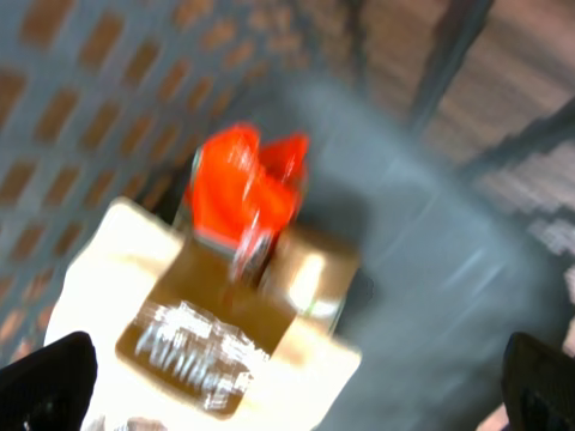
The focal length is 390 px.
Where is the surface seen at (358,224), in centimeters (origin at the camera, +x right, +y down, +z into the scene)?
(4.4, 0.6, 24.1)

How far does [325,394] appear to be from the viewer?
19.6 cm

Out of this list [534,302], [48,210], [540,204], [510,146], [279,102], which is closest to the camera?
[510,146]

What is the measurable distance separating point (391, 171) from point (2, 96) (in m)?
0.19

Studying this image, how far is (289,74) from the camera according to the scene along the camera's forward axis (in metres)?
0.23

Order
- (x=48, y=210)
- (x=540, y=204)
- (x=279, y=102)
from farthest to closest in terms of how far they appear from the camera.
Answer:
(x=279, y=102), (x=48, y=210), (x=540, y=204)

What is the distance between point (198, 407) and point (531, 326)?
184 millimetres

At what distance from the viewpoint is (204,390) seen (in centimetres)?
19.3

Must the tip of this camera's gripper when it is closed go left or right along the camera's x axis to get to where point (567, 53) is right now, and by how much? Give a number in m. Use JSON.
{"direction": "right", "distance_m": 0.052}

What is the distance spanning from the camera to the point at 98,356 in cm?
21.5

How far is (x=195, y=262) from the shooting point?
8.00 inches

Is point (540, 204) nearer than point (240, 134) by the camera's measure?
Yes

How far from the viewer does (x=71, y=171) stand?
0.18 meters

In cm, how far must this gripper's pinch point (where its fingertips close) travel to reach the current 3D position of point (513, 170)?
11.1

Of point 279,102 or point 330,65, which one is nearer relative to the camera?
point 330,65

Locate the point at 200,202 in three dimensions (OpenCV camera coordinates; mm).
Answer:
(-47, -7, 212)

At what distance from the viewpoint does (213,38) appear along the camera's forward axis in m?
0.19

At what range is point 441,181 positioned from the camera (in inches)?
8.71

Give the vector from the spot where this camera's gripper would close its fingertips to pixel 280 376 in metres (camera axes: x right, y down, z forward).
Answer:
(-0.003, 0.047, 0.099)

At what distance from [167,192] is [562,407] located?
228 mm

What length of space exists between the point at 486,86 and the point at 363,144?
0.13m

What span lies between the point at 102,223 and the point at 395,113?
17.0 centimetres

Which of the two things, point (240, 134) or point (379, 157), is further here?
point (379, 157)

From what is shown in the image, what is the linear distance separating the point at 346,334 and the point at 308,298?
61mm

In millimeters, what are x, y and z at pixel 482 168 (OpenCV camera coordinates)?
(86, -21, 170)

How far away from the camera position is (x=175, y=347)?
195mm

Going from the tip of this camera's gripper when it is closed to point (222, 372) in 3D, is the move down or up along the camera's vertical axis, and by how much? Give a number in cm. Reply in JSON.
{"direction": "down", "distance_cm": 4.4}
